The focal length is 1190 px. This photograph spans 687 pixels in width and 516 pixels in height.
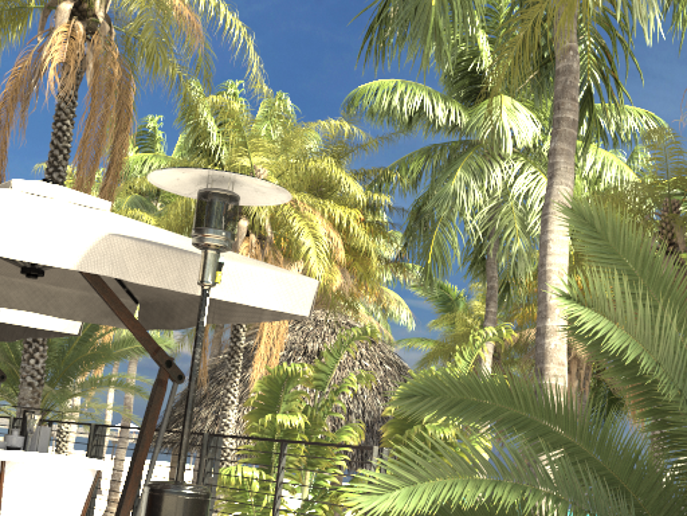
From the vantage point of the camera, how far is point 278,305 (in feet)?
21.1

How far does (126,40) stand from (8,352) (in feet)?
20.0

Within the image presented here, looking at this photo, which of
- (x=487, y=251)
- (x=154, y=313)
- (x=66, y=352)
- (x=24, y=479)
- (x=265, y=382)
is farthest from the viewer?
(x=487, y=251)

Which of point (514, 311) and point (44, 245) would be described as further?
point (514, 311)

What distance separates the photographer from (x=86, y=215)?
20.8ft

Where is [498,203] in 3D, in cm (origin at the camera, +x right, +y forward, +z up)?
(404, 3085, 141)

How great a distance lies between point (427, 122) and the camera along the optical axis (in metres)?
32.5

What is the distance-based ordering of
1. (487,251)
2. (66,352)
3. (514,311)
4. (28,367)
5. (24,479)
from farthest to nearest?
(514,311)
(487,251)
(66,352)
(28,367)
(24,479)

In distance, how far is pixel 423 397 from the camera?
23.5ft

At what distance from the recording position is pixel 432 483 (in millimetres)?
5707

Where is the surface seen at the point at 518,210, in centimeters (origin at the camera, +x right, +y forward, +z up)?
(441, 2981, 120)

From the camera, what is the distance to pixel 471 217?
3369 cm

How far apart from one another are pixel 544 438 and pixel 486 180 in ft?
74.6

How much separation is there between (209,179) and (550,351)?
8494 mm

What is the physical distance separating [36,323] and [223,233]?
398 centimetres

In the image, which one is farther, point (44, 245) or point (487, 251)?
point (487, 251)

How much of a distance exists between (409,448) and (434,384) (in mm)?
6597

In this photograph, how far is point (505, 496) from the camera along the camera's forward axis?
5.71 m

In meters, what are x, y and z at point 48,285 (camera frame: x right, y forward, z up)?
(-2.01, 8.18, -0.19)

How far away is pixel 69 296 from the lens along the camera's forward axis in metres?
8.27

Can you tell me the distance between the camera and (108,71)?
20127 millimetres

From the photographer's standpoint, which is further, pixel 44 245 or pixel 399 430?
pixel 399 430

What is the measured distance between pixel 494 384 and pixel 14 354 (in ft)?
56.5
